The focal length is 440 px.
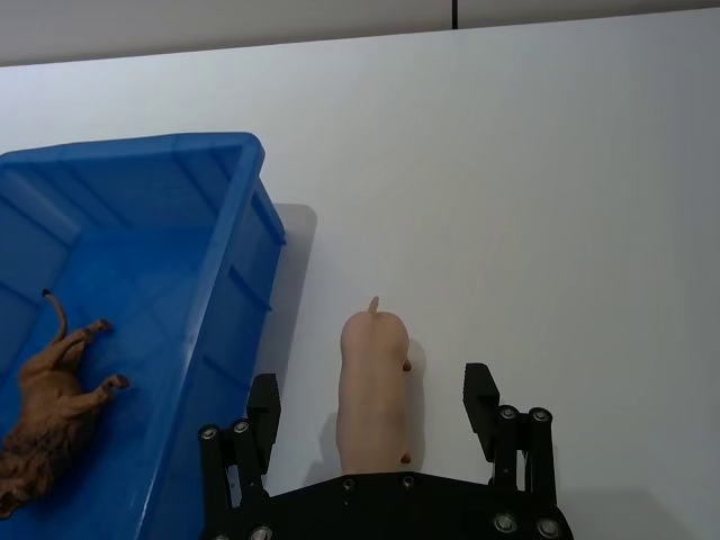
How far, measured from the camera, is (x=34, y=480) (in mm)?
204

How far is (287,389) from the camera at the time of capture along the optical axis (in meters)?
0.233

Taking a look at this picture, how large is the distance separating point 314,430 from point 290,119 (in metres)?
0.237

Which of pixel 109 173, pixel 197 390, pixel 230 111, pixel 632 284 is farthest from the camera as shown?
pixel 230 111

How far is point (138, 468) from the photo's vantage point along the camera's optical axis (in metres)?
0.155

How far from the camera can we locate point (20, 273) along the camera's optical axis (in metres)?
0.274

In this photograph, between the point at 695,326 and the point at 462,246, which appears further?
the point at 462,246

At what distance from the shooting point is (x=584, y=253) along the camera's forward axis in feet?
0.794

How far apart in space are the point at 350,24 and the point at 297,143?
0.459ft

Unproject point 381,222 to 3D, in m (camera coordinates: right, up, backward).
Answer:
(0.015, 0.030, -0.279)

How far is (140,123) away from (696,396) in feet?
1.411

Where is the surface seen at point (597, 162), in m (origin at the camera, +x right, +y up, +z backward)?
(0.149, 0.067, -0.272)

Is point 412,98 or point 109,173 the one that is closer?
point 109,173

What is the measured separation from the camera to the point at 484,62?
339 millimetres

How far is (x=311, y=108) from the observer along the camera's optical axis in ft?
1.147

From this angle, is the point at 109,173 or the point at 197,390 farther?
the point at 109,173

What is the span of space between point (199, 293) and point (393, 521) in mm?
124

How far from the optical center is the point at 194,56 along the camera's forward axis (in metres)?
0.423

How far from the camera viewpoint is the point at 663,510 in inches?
6.94

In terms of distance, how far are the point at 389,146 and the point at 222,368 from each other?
191 millimetres

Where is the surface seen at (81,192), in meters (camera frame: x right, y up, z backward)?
(-0.175, 0.049, -0.279)

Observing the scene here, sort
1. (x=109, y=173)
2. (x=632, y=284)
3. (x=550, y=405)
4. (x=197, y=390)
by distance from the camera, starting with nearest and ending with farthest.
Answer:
(x=197, y=390) < (x=550, y=405) < (x=632, y=284) < (x=109, y=173)

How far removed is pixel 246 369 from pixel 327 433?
5.4 cm
